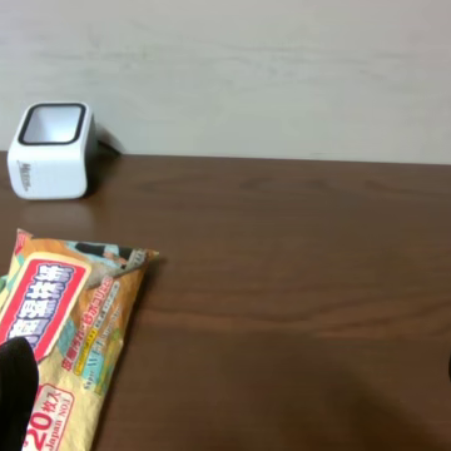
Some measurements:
Q1. Suppose scene points in front of the lens get negative z values. Which object's z is the maximum of the two, the white barcode scanner or the packet at column 62, row 306?
A. the packet B. the white barcode scanner
A1. A.

Q2. For an observer way out past the white barcode scanner and the packet at column 62, row 306, facing the camera, which would be the foreground object, the packet at column 62, row 306 or the white barcode scanner?
A. the packet B. the white barcode scanner
A2. B.

